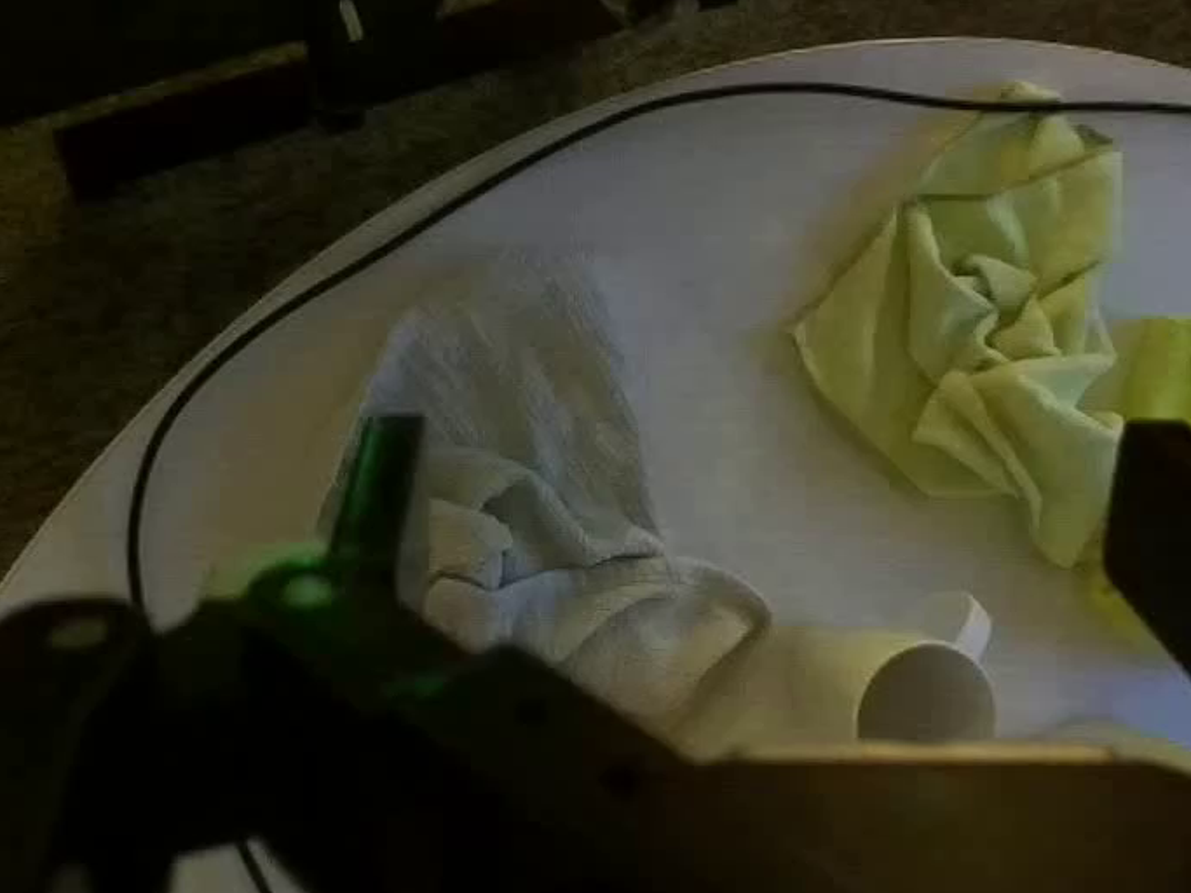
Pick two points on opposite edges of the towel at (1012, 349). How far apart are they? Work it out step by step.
True span ≈ 19.6 cm
Opposite edges: (905, 481), (1118, 220)
Apparent span = √((1118 − 905)² + (481 − 220)²) = 337 px
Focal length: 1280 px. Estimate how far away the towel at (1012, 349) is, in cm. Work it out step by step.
Depth = focal length × true span / apparent span = 1280 × 19.6 / 337 = 74.4 cm
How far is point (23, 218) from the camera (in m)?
1.35
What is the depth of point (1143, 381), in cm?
78.4
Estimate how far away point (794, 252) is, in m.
0.75
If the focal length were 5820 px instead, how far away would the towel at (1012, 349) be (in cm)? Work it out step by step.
Depth = focal length × true span / apparent span = 5820 × 19.6 / 337 = 338.5 cm
